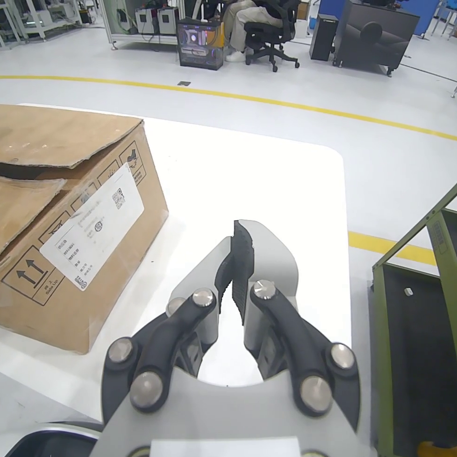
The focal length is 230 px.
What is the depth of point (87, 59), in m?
2.548
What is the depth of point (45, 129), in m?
0.235
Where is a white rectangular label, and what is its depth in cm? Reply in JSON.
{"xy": [93, 224], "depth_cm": 23.3}
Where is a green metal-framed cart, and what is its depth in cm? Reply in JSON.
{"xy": [453, 304], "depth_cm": 49.5}
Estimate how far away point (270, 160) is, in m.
0.489
